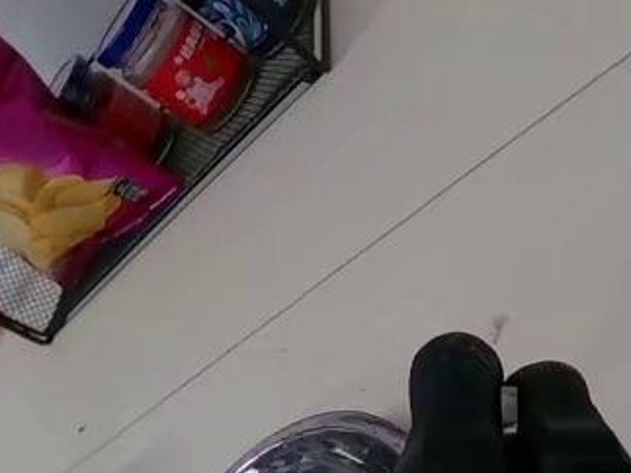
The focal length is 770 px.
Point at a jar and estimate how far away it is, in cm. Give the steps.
Location: (165, 49)
Edge pixels: (153, 97), (203, 23)
Size in the image = √((203 − 153)² + (97 − 23)²) = 89 px
Real size ≈ 5.4 cm
Depth = focal length × real size / size in the image = 770 × 5.4 / 89 = 46.7 cm
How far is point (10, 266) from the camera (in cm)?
53.4
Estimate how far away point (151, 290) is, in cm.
43.8
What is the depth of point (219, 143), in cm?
47.7
